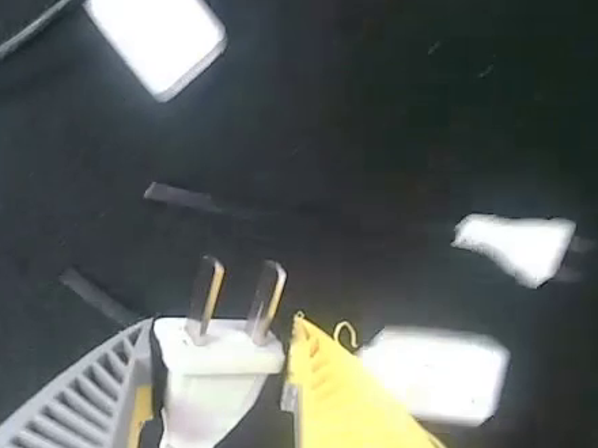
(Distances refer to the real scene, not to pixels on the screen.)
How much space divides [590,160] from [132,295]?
0.652ft

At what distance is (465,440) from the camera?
276 millimetres

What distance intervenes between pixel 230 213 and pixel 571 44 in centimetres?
15.3

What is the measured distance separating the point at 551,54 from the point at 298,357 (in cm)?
19.7

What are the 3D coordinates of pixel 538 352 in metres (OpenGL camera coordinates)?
(0.102, -0.055, -0.275)

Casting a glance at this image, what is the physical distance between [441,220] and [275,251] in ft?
0.231

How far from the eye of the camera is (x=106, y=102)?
0.825 ft

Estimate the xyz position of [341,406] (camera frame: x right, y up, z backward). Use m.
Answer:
(0.007, -0.031, -0.105)

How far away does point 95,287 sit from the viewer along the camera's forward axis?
0.844 ft

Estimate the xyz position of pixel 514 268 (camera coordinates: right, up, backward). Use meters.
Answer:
(0.090, -0.019, -0.271)

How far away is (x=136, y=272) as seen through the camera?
10.17 inches

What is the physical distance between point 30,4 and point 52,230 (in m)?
0.092

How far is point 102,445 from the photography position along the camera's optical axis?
0.289ft

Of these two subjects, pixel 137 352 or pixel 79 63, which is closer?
pixel 137 352

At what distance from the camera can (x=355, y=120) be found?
0.854 feet

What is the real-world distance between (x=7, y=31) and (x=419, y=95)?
17.0 centimetres

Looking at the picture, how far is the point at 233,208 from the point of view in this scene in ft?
0.851

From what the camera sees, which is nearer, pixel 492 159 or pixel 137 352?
pixel 137 352

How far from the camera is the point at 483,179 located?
0.267 metres

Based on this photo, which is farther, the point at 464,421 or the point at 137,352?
the point at 464,421

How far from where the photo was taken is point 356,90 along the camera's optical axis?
0.850ft
